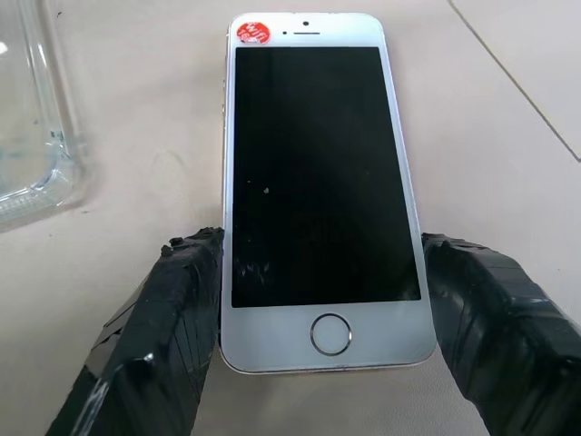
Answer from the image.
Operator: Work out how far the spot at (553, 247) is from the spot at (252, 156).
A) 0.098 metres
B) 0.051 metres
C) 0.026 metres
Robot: A
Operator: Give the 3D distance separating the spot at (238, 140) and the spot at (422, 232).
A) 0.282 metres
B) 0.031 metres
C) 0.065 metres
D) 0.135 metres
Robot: C
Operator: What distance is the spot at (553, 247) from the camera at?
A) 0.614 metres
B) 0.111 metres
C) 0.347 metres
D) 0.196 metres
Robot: B
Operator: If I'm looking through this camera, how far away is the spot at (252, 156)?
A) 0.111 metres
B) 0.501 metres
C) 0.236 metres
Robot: A
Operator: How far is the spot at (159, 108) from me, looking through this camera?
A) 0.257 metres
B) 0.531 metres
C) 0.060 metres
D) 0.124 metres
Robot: D
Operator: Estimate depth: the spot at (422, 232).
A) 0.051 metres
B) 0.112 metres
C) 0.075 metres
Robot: B
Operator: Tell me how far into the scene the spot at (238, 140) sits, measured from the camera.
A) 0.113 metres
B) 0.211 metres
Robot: A
